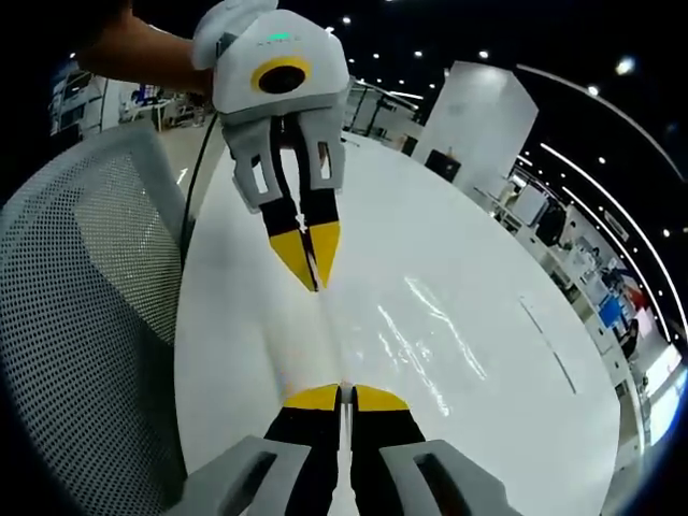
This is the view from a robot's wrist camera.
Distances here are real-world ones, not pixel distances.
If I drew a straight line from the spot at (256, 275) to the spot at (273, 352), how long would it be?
Roughly 86 millimetres.
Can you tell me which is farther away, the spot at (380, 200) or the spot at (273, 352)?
The spot at (380, 200).
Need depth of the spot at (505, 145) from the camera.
Roughly 1824 millimetres.
